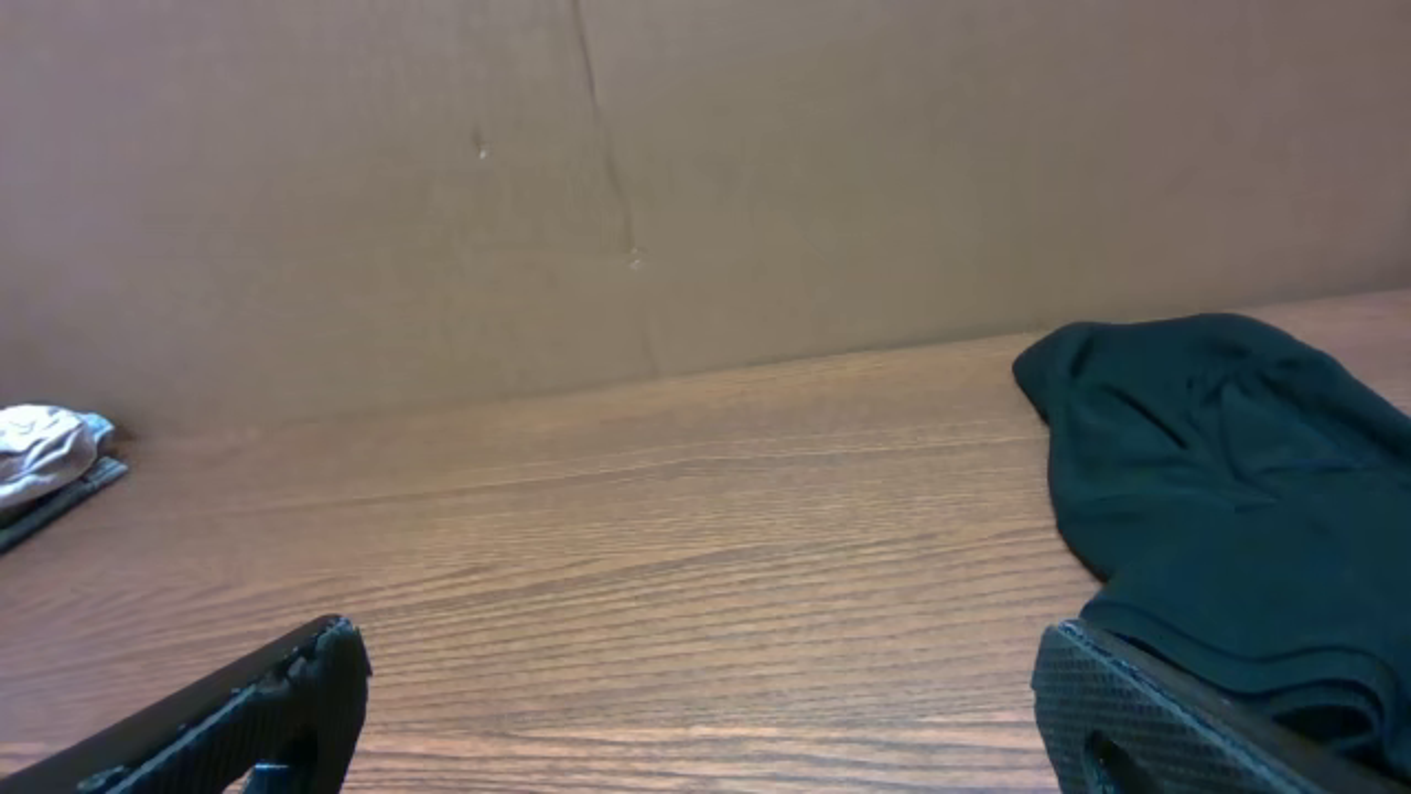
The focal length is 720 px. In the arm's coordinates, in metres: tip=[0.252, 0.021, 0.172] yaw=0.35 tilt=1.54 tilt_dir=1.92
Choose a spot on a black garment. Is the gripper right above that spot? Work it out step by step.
Black garment: at (1231, 453)
Spot straight below the gripper: below the image
Gap right in the image ≈ 0.261 m
Gap up in the image ≈ 0.259 m
Image right, in the arm's axes = (cos(yaw), sin(yaw)) = (cos(0.35), sin(0.35)) = (0.939, 0.343)
Image up, in the arm's axes = (-sin(yaw), cos(yaw)) = (-0.343, 0.939)
Move = gap right × image right + gap up × image up = 0.261 × (0.939, 0.343) + 0.259 × (-0.343, 0.939) = (0.156, 0.333) m
Target = tip + move = (0.252, 0.021) + (0.156, 0.333) = (0.408, 0.354) m
Distance to move = √(0.156² + 0.333²) = 0.368 m
Lined up (within 0.02 m)? 0.368 ≥ 0.02, so no
